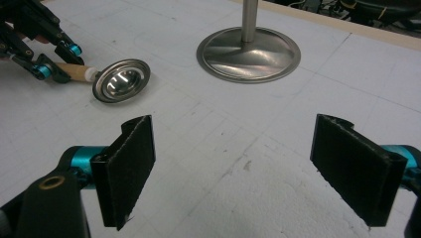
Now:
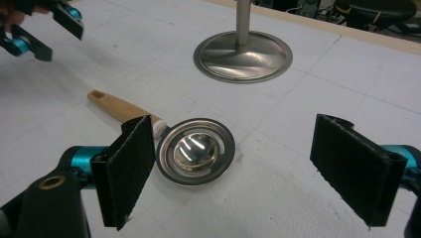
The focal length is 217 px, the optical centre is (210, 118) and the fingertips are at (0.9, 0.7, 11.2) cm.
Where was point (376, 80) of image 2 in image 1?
[389, 81]
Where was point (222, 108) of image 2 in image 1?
[228, 110]
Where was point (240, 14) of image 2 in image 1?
[247, 9]
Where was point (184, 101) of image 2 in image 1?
[187, 102]
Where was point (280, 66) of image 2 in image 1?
[288, 66]
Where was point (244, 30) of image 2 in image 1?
[251, 26]
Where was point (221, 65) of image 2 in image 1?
[226, 64]
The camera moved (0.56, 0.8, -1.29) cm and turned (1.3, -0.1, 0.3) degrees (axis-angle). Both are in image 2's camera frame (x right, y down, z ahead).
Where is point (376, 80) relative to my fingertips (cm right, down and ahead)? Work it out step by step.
Match in image 1: (389, 81)
Lens distortion: small
With the camera's turn undone = (389, 81) rotated by (-1.3, 0.1, -0.3) degrees = (389, 85)
Shift in x = 389 - 376 = 13 px
Pixels from centre = 389 - 210 = 179 px
Depth = (focal length × move right - pixels from centre × move ahead) / shift = (217 × 0.56 - 179 × (-1.29)) / 13 = (121.52 - (-230.91)) / 13 = 352.43 / 13 = 27.1 cm
Right of the camera ≈ 21.1 cm
Down from the camera ≈ -4.8 cm
From the fingertips = (right, down, depth) - fingertips = (21.1, -4.8, 27.1) - (0.9, 0.7, 11.2) = (20.2, -5.5, 15.9) cm
Between the fingers? no
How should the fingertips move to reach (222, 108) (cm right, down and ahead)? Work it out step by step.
Match in image 1: (228, 110)
Lens distortion: small
With the camera's turn undone = (228, 110) rotated by (-1.3, 0.1, -0.3) degrees = (228, 115)
Shift in y = 115 - 108 = 7 px, too small to triangulate
Estimated depth ≈ 25.0 cm
Right of the camera = (x - centre x) × depth / focal length = (222 - 210) × 25.0 / 217 = 1.4 cm
Down from the camera = (y - centre y) × depth / focal length = (108 - 118) × 25.0 / 217 = -1.2 cm
From the fingertips = (right, down, depth) - fingertips = (1.4, -1.2, 25.0) - (0.9, 0.7, 11.2) = (0.5, -1.9, 13.8) cm
Between the fingers? no
